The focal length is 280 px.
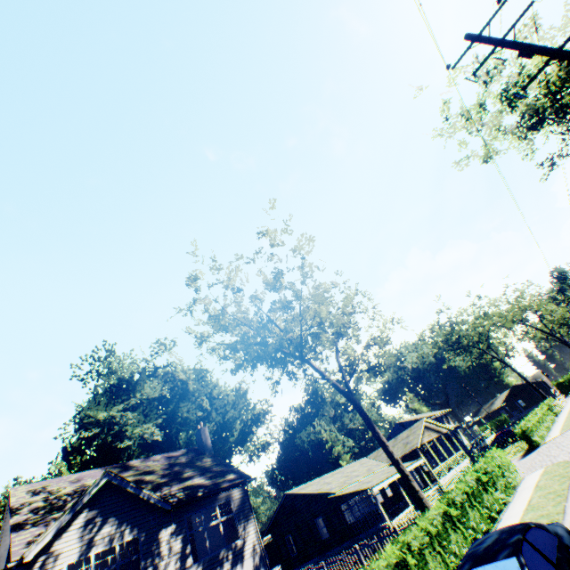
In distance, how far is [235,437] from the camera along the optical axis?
52.8m

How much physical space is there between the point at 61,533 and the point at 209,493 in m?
6.59

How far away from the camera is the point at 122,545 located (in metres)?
13.0

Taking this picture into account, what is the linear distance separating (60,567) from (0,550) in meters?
7.97

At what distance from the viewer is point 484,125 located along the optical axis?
58.9ft

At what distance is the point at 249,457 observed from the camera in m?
55.5

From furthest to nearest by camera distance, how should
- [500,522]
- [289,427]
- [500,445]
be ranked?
1. [289,427]
2. [500,445]
3. [500,522]

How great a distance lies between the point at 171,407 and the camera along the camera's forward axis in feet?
150

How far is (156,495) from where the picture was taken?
14.2m

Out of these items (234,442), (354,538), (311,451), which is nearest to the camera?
(354,538)

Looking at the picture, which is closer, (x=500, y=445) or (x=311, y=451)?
(x=500, y=445)

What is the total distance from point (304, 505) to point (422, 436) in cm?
1557

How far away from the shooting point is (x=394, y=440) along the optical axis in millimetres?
36844

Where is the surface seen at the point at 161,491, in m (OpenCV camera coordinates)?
(-6.87, 11.48, 15.88)

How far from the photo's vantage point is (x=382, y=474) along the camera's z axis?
27891mm

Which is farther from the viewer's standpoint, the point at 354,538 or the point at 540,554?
the point at 354,538

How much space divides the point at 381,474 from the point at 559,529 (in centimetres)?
2597

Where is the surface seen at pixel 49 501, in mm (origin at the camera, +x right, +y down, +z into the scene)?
(-11933, 10986, 14438)

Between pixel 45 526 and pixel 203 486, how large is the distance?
7.12 m

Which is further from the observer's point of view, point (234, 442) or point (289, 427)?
point (289, 427)

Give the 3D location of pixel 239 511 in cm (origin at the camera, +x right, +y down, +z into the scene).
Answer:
(-264, 1305, 1641)

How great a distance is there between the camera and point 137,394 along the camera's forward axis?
4247cm

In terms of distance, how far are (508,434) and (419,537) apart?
116 feet
